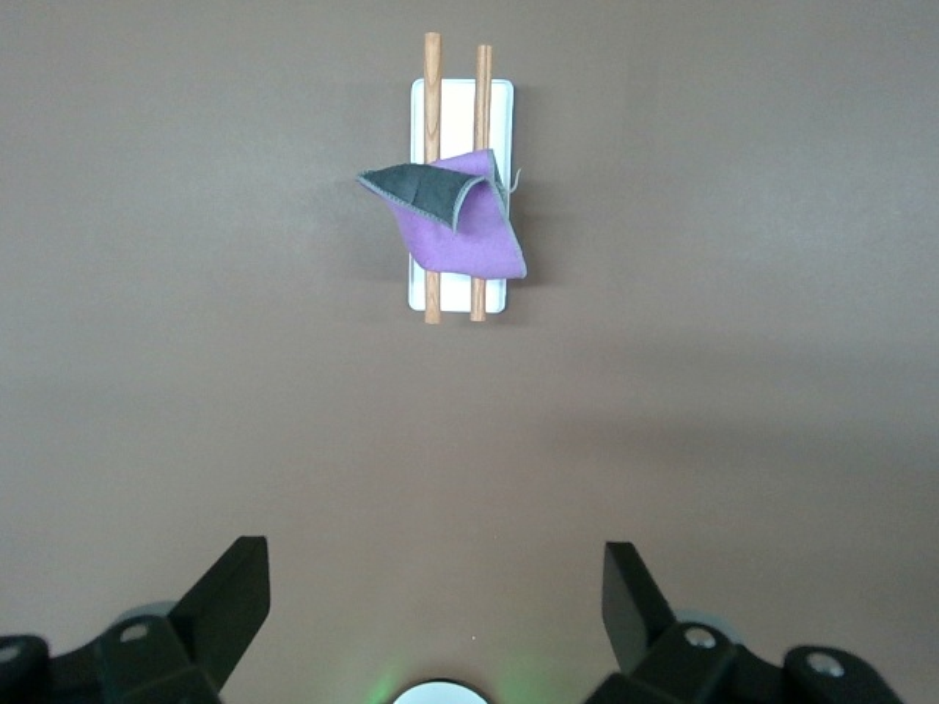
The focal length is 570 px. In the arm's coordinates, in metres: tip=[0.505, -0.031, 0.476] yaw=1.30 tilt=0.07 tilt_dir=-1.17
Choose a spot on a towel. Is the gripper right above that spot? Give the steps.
Towel: pixel (467, 220)
Spot straight below the gripper: (488, 357)
Error right in the picture ≈ -0.012 m
Error up in the picture ≈ 0.136 m
Picture right, in the arm's axes = (cos(yaw), sin(yaw)) = (cos(1.30), sin(1.30)) = (0.267, 0.964)
Picture up, in the arm's axes = (-sin(yaw), cos(yaw)) = (-0.964, 0.267)
Move = error right × picture right + error up × picture up = -0.012 × (0.267, 0.964) + 0.136 × (-0.964, 0.267) = (-0.134, 0.025) m
Target = tip + move = (0.505, -0.031) + (-0.134, 0.025) = (0.371, -0.006) m
Distance to move = √((-0.134)² + 0.025²) = 0.136 m
Lined up (within 0.02 m)? 0.136 ≥ 0.02, so no
